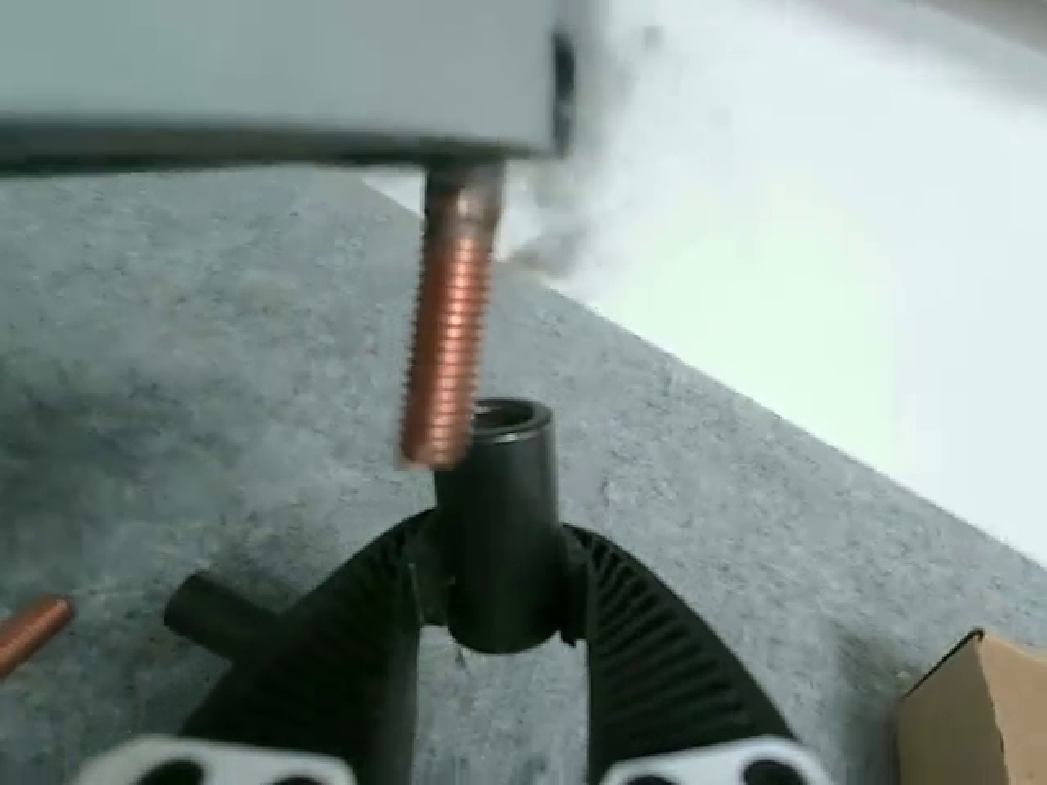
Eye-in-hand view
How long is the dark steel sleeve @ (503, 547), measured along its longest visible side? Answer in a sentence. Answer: It's about 39 mm long.
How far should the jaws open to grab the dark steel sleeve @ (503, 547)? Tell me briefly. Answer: Approximately 18 mm.
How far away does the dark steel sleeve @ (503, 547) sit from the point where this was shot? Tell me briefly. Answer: 110 mm.
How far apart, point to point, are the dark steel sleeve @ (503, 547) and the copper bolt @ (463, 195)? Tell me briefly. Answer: Best guess: 52 mm.
